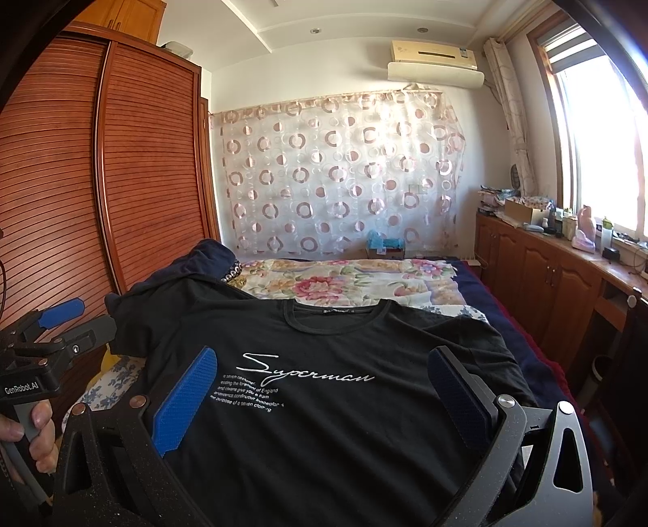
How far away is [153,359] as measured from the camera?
11.81 inches

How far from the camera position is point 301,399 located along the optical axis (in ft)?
0.842

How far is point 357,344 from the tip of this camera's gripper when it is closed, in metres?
0.231

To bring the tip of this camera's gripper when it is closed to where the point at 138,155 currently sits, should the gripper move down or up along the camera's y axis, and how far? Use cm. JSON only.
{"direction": "up", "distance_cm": 53.2}

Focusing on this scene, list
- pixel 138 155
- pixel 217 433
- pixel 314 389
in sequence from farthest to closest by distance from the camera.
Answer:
pixel 138 155
pixel 314 389
pixel 217 433

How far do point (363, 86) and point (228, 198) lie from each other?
1.513 metres

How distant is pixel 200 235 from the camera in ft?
4.060

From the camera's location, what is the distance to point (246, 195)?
6.707ft

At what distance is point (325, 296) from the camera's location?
108.2 cm

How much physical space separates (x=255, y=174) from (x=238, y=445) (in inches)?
83.00

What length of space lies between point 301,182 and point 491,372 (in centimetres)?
195.6

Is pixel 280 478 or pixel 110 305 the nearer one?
pixel 280 478

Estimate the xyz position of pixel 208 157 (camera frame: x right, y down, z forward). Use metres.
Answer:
(-0.979, -1.058, 1.891)

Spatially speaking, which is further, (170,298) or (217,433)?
(170,298)

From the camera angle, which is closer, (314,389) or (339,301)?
(314,389)

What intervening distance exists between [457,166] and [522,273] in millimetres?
1005

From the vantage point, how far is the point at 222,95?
1757mm

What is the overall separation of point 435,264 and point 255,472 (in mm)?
1372

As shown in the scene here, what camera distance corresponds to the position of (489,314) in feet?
2.642

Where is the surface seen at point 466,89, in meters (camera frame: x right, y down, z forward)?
(1.233, -1.595, 1.423)

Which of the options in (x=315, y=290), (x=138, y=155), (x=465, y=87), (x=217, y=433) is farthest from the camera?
(x=465, y=87)

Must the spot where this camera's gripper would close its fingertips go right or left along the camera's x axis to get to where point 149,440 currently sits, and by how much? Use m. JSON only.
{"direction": "left", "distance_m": 0.048}

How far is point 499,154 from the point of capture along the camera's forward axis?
1.562 metres

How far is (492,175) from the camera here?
1644mm

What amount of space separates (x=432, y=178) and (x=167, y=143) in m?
1.821

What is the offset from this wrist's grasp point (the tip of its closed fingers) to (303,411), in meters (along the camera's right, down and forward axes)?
(-0.019, 0.103, 0.111)

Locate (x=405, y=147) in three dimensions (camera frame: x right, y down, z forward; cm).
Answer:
(66.4, -102.8, 172.0)
